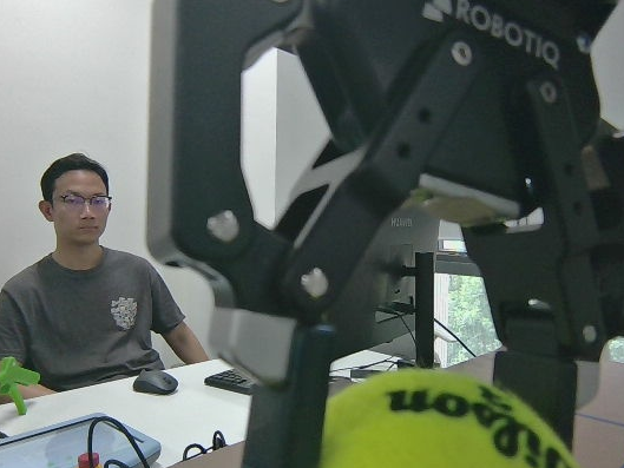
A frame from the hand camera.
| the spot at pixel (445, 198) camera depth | 122 mm |
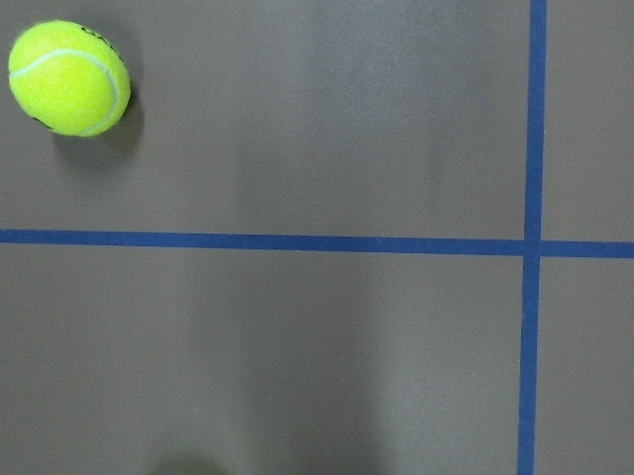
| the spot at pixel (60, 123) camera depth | 274 mm |
